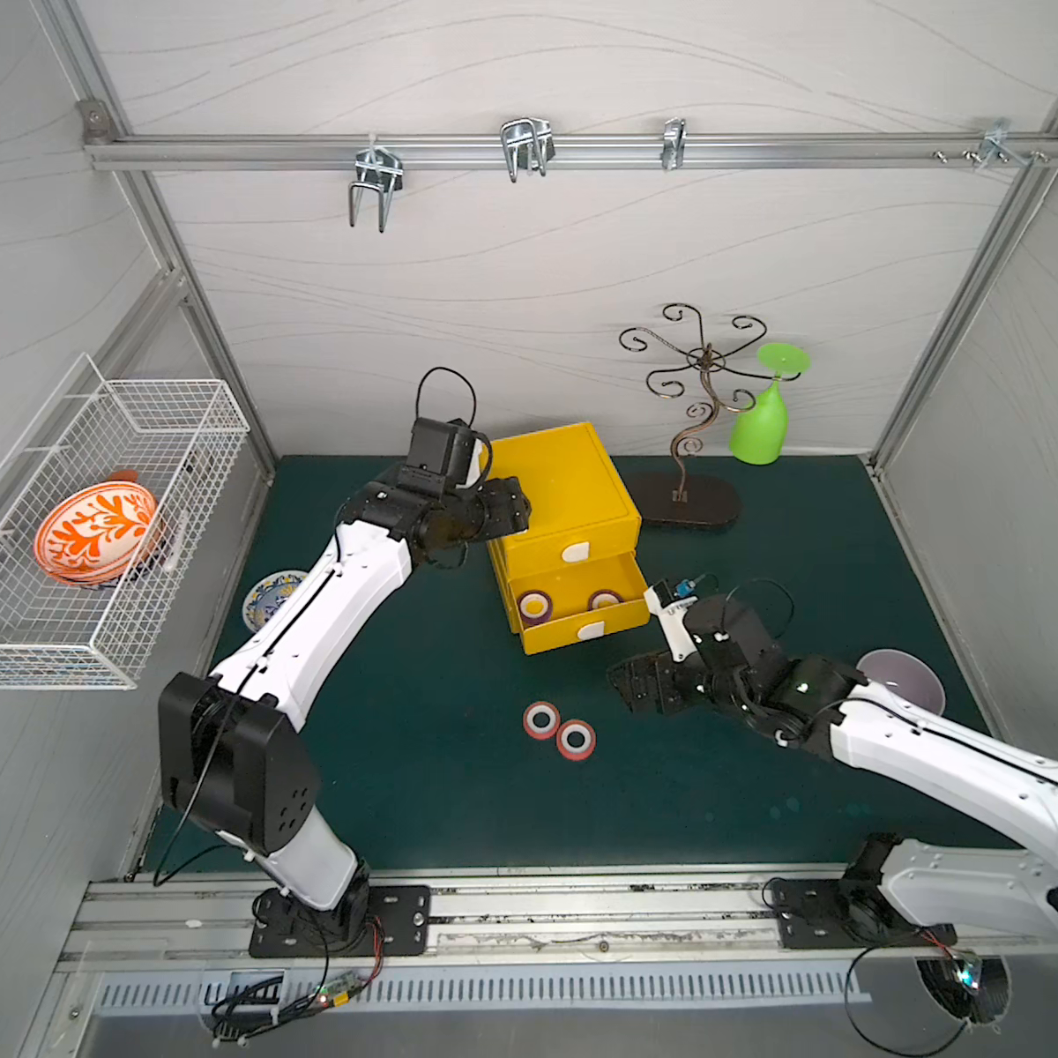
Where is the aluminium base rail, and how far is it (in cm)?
(477, 923), 76.1 cm
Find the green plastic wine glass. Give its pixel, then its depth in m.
(757, 433), 0.975 m
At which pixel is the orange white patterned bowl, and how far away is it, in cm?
(96, 533), 68.3 cm
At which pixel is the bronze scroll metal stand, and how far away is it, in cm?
(676, 496), 115.4 cm
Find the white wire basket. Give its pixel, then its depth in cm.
(73, 559), 65.7 cm
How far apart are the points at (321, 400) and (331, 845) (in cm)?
77.7
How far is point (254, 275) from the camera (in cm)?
97.6
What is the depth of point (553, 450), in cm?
94.9
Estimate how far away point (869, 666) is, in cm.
90.2
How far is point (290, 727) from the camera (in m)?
0.436
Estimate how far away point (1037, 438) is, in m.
0.886
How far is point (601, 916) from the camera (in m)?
0.768
